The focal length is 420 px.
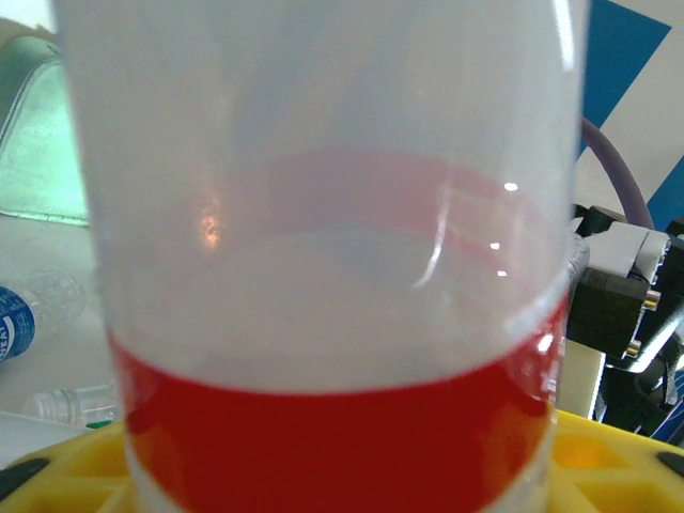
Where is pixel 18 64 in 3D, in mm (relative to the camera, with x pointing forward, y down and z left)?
(500, -230, 389)

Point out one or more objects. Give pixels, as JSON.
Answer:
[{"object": "bottle", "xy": [321, 267]}]

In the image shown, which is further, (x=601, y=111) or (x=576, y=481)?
(x=601, y=111)

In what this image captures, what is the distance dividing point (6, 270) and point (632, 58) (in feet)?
2.98

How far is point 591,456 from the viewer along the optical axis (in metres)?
0.07

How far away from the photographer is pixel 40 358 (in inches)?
15.03

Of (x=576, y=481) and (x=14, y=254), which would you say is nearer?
(x=576, y=481)

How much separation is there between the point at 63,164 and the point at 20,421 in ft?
1.39

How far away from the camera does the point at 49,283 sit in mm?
388

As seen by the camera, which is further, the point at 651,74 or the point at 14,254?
the point at 651,74

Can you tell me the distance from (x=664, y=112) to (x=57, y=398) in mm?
855

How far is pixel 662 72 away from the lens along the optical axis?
645 mm

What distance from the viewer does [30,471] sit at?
0.200ft

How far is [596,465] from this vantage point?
6.7 cm

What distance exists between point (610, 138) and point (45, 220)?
2.864 feet

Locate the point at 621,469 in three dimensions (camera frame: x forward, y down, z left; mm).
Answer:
(60, 31, -40)

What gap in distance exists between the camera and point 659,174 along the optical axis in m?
0.66

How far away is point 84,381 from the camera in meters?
0.39
